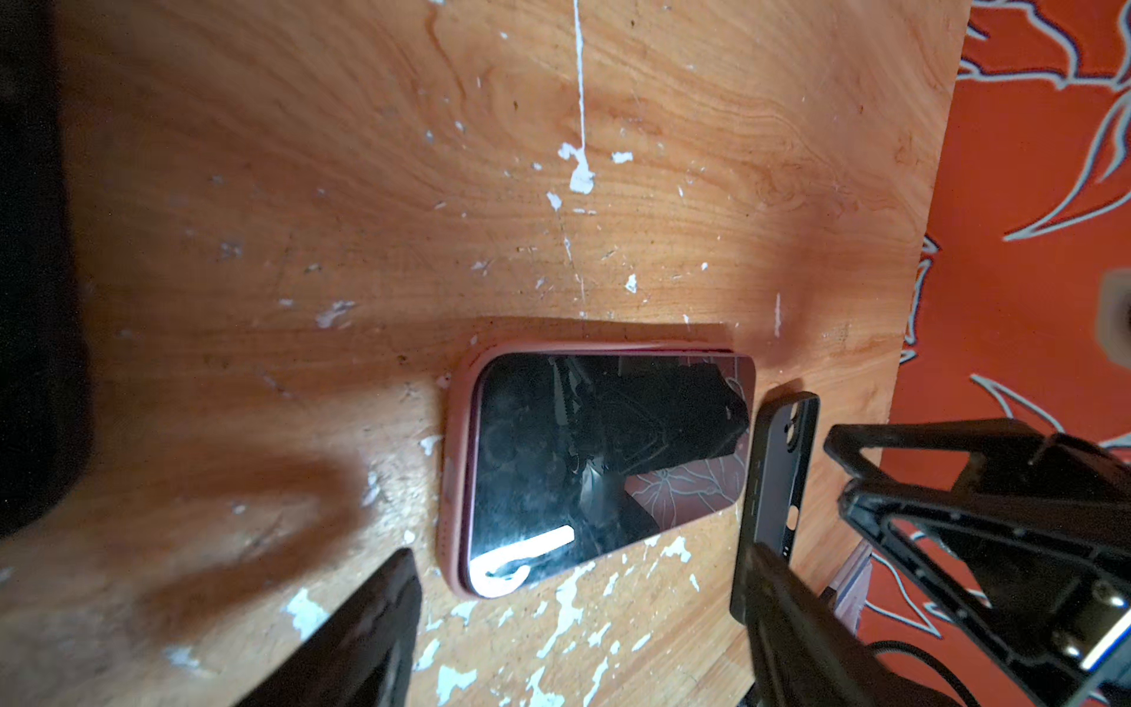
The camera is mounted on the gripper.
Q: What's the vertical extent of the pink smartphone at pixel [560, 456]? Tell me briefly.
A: As it sits, the pink smartphone at pixel [560, 456] is 0.7 in tall.
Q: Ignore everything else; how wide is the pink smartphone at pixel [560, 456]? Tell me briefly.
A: Side to side, the width of the pink smartphone at pixel [560, 456] is about 2.9 in.
